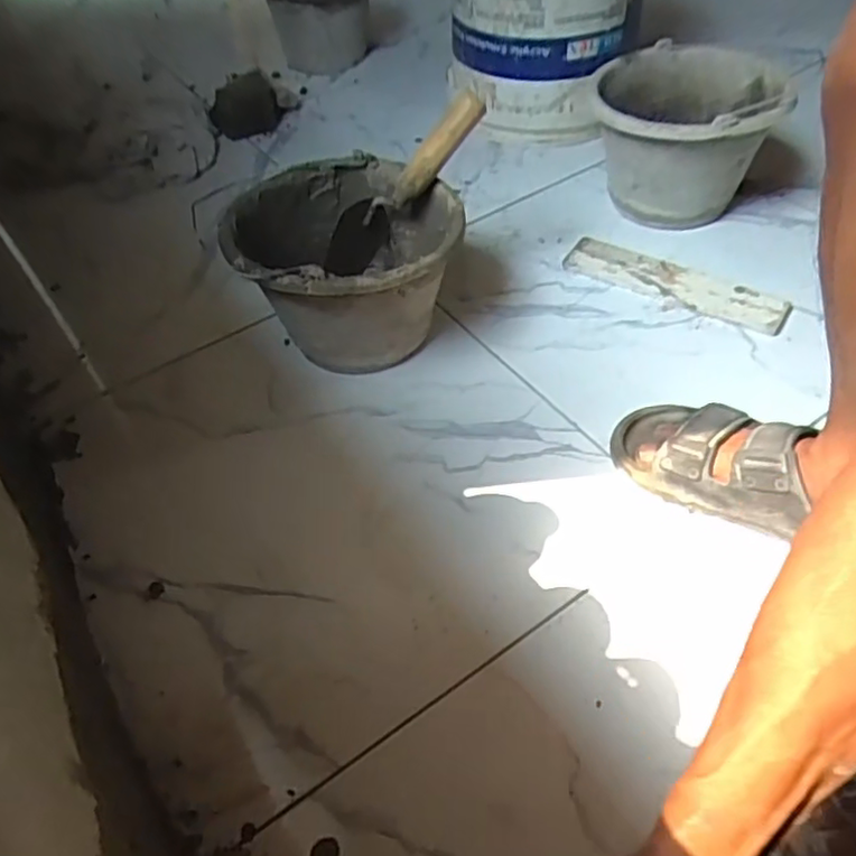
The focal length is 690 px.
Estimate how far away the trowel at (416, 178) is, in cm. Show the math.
Opposite edges: (474, 90), (328, 273)
True size ≈ 25.4 cm
Size in the image = √((474 - 328)² + (273 - 90)²) = 234 px
Depth = focal length × true size / size in the image = 690 × 25.4 / 234 = 74.9 cm
